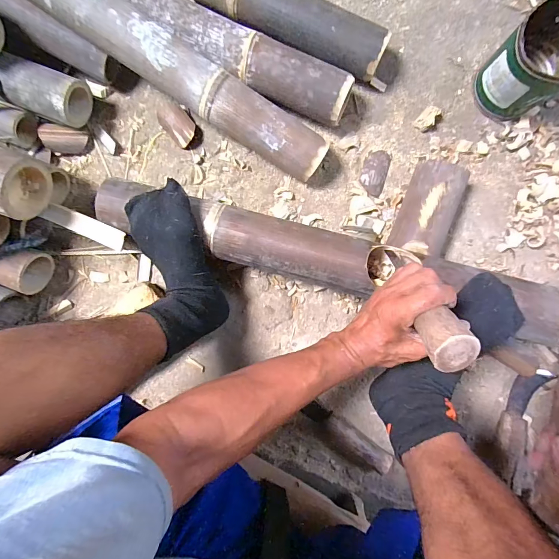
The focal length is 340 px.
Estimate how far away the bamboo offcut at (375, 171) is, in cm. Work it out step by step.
Edge pixels: (381, 150), (368, 195)
True span ≈ 7.5 cm
Span in the image = √((381 − 368)² + (195 − 150)²) = 47 px
Distance = focal length × true span ÷ span in the image = 340 × 7.5 ÷ 47 = 54.3 cm
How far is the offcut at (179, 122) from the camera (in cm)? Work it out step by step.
Edge pixels: (160, 104), (192, 141)
True span ≈ 7.8 cm
Span in the image = √((192 − 160)² + (141 − 104)²) = 49 px
Distance = focal length × true span ÷ span in the image = 340 × 7.8 ÷ 49 = 54.1 cm
